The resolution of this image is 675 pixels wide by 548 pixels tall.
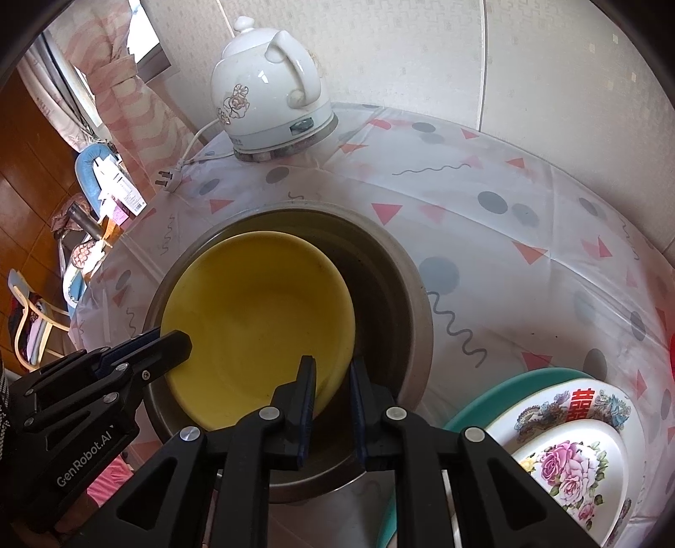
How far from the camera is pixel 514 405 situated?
0.096 m

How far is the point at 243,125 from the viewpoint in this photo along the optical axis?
247 millimetres

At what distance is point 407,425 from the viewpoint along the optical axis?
0.231 feet

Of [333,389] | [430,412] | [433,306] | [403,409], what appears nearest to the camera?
[403,409]

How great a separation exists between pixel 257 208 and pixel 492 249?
18.3 cm

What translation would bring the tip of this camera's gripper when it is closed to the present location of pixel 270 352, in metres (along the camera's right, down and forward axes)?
(-0.040, 0.000, 0.029)

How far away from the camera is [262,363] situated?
0.513 ft

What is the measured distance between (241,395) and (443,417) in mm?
125

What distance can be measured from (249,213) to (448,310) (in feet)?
0.501

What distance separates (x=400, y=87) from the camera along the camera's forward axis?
265 mm

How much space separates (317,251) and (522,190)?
0.229 m

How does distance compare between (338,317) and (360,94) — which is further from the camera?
(360,94)

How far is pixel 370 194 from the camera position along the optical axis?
0.735 ft

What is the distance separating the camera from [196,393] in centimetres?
12.9

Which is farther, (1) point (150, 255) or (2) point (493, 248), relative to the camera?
(1) point (150, 255)

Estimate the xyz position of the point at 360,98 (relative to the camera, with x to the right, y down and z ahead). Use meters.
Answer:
(0.043, -0.300, 0.310)

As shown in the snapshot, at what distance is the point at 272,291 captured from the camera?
0.543 feet

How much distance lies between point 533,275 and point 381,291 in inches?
5.29

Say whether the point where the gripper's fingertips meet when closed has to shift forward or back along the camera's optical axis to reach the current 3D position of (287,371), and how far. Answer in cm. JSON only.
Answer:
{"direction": "forward", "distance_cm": 2.2}

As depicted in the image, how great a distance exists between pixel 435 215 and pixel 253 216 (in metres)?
0.146

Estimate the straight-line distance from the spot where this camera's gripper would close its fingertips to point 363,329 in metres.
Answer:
0.030

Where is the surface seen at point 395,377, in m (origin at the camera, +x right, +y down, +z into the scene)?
(0.029, 0.038, 0.112)

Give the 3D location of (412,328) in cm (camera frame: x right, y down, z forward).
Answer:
(3.7, 1.5, 11.4)

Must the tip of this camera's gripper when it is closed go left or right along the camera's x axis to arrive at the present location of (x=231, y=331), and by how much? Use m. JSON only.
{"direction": "left", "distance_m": 0.068}

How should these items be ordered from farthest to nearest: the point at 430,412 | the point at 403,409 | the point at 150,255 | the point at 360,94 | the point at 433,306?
the point at 360,94
the point at 150,255
the point at 433,306
the point at 430,412
the point at 403,409

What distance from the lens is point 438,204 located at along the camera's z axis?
20.6cm
